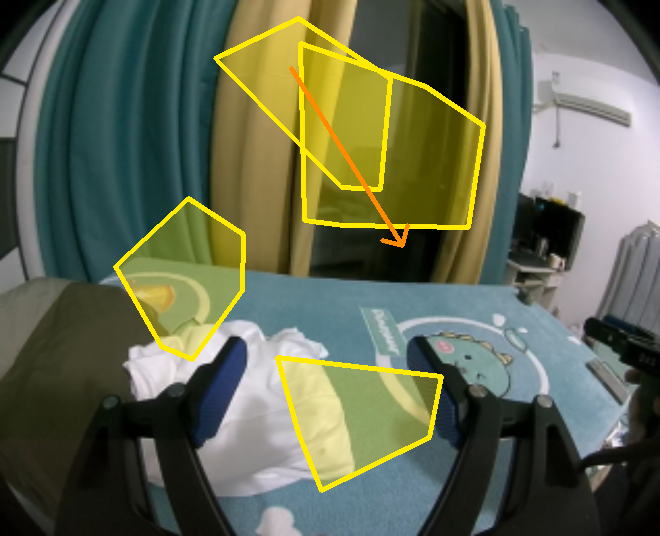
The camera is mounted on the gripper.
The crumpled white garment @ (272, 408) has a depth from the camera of 21 cm.
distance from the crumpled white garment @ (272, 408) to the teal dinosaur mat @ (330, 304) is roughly 32 cm
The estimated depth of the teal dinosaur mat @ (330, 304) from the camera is 51 cm.
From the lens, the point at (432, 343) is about 42 cm away.
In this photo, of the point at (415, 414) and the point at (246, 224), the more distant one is the point at (246, 224).
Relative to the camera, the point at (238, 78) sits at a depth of 42 cm.
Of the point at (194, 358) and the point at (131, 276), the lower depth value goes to the point at (194, 358).
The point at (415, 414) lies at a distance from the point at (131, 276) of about 63 cm.
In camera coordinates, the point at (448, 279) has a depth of 103 cm.
